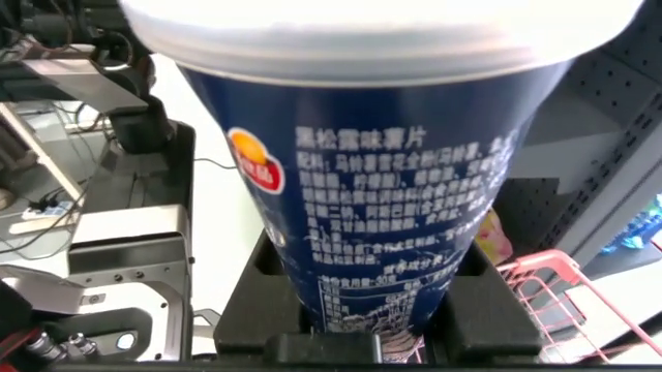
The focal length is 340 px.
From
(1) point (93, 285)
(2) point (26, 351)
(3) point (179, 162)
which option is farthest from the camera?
(3) point (179, 162)

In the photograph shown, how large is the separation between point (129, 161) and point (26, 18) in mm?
207

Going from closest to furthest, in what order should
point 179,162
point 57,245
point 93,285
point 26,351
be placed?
point 26,351
point 93,285
point 179,162
point 57,245

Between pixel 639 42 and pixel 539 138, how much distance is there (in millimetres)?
139

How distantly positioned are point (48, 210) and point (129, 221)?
1369 mm

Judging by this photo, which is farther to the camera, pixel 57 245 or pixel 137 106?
pixel 57 245

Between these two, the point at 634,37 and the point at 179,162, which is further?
the point at 179,162

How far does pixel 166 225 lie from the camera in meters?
0.45

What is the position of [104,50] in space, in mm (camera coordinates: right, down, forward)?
(-274, -164, 408)

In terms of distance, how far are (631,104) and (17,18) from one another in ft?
2.19

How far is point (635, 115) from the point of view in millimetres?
361

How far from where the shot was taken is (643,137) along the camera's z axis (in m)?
0.36

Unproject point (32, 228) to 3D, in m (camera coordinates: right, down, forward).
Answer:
(-1.234, 0.179, 1.395)

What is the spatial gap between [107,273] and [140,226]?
66 mm

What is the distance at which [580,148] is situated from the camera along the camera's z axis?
36.1 centimetres

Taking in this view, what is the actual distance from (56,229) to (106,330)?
4.478 ft

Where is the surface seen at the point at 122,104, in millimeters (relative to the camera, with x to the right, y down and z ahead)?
(-279, -108, 452)

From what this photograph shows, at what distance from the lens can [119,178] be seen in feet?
1.62

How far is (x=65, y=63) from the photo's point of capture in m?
0.40

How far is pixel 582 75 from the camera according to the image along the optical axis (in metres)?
0.41

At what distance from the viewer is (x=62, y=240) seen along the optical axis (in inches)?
53.77

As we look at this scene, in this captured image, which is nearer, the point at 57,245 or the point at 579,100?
the point at 579,100

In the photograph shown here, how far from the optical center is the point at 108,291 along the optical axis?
15.39 inches
